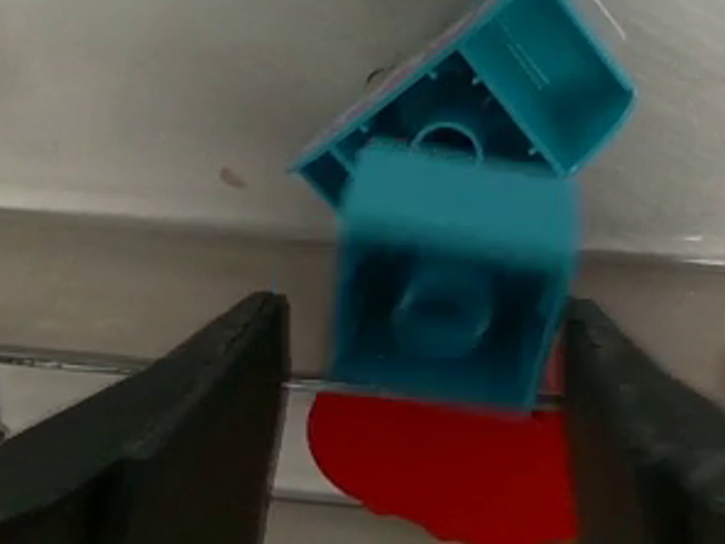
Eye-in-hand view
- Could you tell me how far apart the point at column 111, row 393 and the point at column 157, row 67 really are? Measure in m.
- 0.132 m
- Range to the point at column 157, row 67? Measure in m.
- 0.223 m
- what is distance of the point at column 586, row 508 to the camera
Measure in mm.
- 113 mm
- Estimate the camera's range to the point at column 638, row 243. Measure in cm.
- 21.8 cm
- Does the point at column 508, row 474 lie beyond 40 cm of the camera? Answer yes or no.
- no
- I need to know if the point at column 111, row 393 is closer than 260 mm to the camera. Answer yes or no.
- yes
